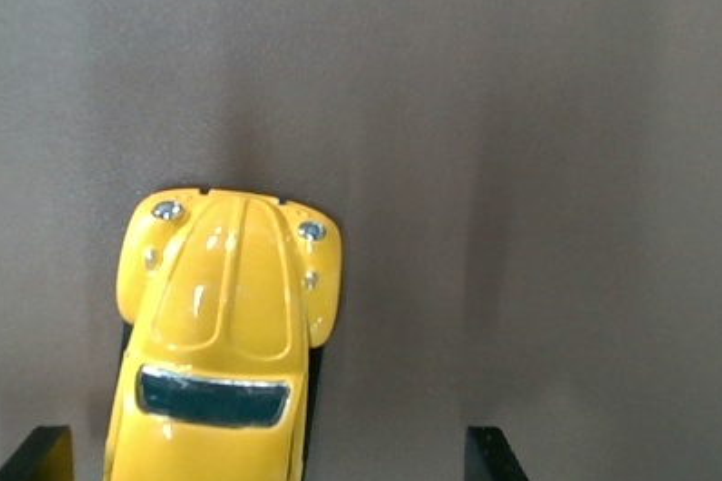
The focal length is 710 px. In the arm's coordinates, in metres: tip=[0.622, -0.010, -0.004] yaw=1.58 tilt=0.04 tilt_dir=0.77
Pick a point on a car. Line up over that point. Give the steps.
Car: at (207, 412)
Going straight down, the gripper lands at: (269, 442)
Gap right in the picture ≈ -0.011 m
Gap up in the picture ≈ 0.020 m
Picture right, in the arm's axes = (cos(yaw), sin(yaw)) = (cos(1.58), sin(1.58)) = (-0.009, 1.000)
Picture up, in the arm's axes = (-sin(yaw), cos(yaw)) = (-1.000, -0.009)
Move = gap right * picture right + gap up * picture up = -0.011 * (-0.009, 1.000) + 0.020 * (-1.000, -0.009) = (-0.020, -0.011) m
Goal = tip + move = (0.622, -0.010) + (-0.020, -0.011) = (0.602, -0.021) m
Distance to move = sqrt((-0.020)^2 + (-0.011)^2) = 0.023 m
Lined up already (within 0.02 m)? 0.023 >= 0.02, so no
